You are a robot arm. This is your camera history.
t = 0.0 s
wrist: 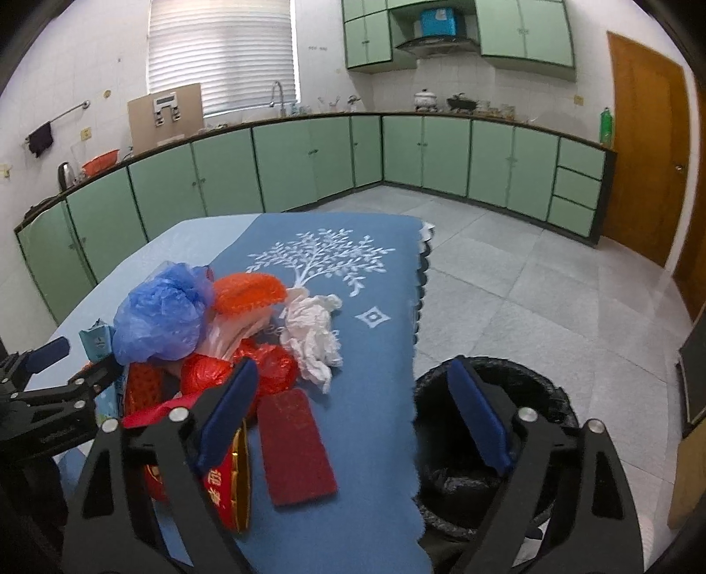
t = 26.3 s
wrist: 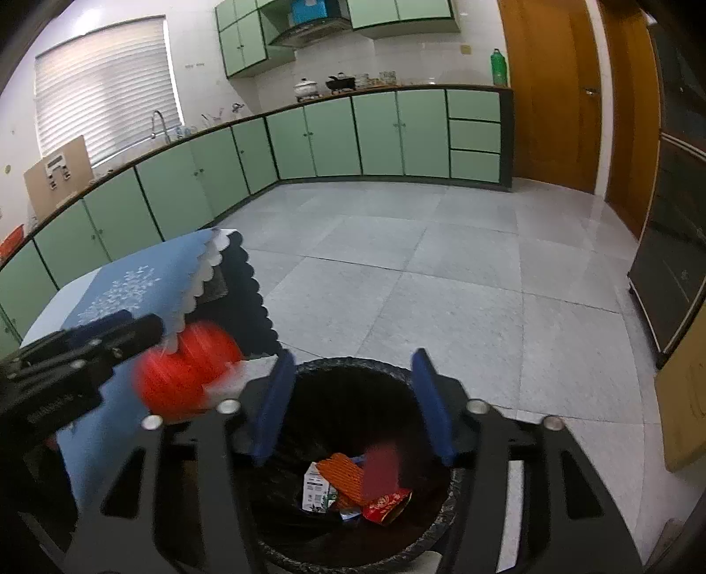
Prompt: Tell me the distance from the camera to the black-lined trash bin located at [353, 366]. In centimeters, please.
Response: 40 cm

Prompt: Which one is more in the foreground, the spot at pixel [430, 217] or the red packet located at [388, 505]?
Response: the red packet located at [388, 505]

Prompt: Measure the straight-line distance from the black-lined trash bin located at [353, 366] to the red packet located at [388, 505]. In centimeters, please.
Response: 27 cm

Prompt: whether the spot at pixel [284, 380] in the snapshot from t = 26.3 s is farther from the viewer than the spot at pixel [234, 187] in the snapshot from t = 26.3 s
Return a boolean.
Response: false

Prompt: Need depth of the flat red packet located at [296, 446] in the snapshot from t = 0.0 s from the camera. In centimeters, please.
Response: 15 cm

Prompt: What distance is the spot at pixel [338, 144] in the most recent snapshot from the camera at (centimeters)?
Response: 199 cm

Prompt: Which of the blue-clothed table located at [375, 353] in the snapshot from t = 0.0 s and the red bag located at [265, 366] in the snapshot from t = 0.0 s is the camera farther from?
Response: the blue-clothed table

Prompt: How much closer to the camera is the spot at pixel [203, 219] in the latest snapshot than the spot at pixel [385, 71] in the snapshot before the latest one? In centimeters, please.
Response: 48 cm

